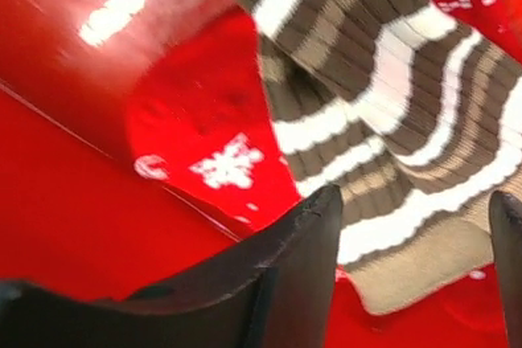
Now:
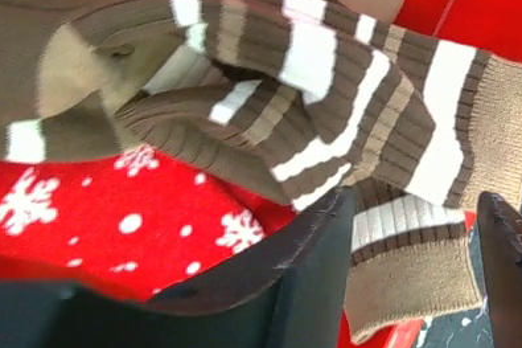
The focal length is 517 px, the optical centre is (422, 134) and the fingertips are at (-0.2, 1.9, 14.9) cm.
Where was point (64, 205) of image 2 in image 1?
[258, 177]
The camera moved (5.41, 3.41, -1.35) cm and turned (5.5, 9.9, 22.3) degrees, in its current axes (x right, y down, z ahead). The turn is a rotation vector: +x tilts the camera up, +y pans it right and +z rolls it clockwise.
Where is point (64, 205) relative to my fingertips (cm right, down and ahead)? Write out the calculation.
In image 1: (258, 177)
Lens distortion: small
With the camera's turn undone = (258, 177) rotated by (-5.5, -9.9, -22.3) degrees = (193, 314)
Shift in x = 193 − 64 = 129 px
Pixels from centre = 193 − 422 = -229 px
Depth = (focal length × move right − pixels from centre × move ahead) / shift = (517 × 5.41 − (-229) × (-1.35)) / 129 = (2796.97 − 309.15) / 129 = 2487.82 / 129 = 19.3 cm
Right of the camera ≈ -13.6 cm
Down from the camera ≈ 2.7 cm
Offset = (right, down, depth) − fingertips = (-13.6, 2.7, 19.3) − (-0.2, 1.9, 14.9) = (-13.4, 0.8, 4.4) cm
Is that point where the fingertips would close? no
